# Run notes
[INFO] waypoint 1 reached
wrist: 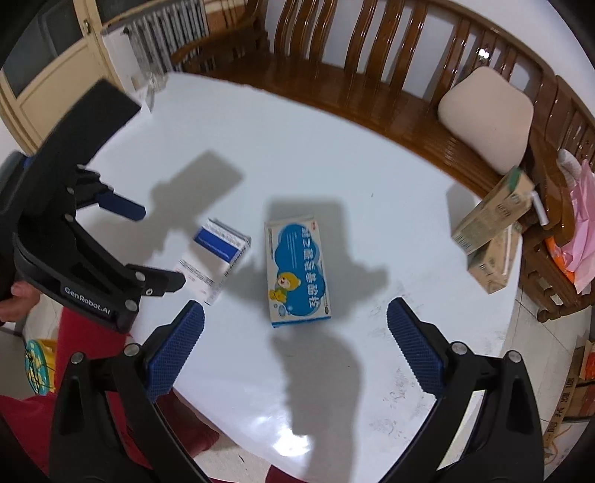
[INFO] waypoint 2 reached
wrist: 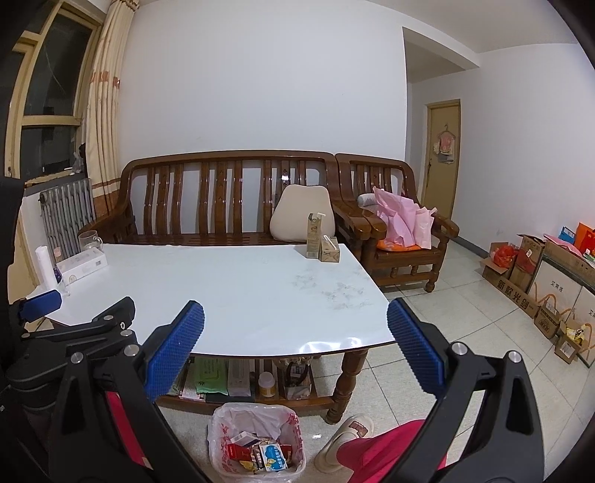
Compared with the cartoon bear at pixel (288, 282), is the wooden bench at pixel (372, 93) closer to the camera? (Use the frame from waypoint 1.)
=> no
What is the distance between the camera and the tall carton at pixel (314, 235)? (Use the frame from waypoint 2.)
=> approx. 67.8 centimeters
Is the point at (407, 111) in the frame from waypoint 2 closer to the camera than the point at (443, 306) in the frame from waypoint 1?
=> no
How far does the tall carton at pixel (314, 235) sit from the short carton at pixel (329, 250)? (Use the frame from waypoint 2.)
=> approx. 6.3 centimeters
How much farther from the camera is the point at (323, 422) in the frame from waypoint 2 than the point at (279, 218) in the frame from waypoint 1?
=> 32.8 centimeters
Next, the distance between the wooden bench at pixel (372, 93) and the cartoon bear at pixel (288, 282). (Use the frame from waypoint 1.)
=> approx. 95.7 centimeters
